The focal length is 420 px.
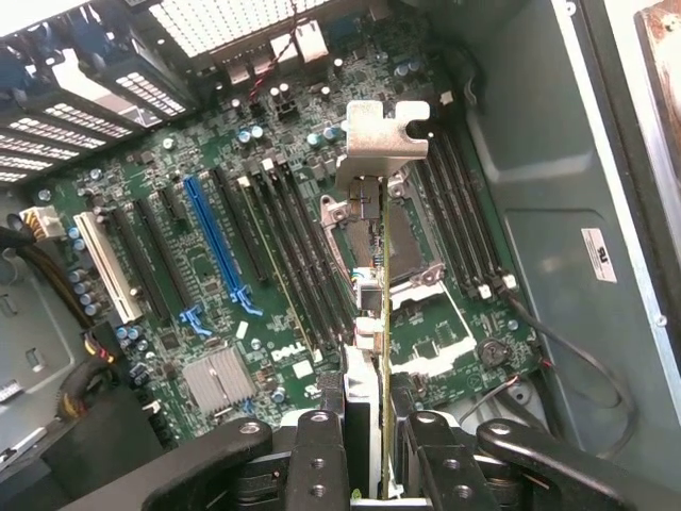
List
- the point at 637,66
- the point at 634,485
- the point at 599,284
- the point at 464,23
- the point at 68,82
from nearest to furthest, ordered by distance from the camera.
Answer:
the point at 634,485, the point at 68,82, the point at 599,284, the point at 464,23, the point at 637,66

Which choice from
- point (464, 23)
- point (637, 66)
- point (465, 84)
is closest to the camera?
point (464, 23)

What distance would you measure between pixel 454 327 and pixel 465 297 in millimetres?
25

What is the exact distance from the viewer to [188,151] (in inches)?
12.16

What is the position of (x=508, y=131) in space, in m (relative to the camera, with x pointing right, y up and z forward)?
(0.109, 0.084, 0.269)

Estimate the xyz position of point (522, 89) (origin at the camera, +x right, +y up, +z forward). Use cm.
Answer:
(10.3, 9.6, 23.3)

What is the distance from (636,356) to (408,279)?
0.498ft

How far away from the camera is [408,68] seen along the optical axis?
1.000 feet

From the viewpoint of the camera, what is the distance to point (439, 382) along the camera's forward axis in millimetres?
338

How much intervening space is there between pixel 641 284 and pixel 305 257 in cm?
20.9

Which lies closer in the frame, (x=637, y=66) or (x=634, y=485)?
(x=634, y=485)

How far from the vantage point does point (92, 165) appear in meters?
0.31

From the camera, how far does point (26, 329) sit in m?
0.27

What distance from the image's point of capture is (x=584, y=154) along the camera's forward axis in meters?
0.20

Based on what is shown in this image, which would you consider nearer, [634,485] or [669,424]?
[634,485]

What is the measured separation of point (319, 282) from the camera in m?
0.32

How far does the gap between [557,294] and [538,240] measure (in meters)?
0.04

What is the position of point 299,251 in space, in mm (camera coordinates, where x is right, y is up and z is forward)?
(-30, 7, 318)

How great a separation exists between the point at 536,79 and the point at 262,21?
0.542 ft

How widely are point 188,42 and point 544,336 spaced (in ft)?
1.07

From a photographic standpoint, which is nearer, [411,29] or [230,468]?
[230,468]

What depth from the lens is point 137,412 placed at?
0.30 m

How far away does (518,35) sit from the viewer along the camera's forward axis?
0.709ft
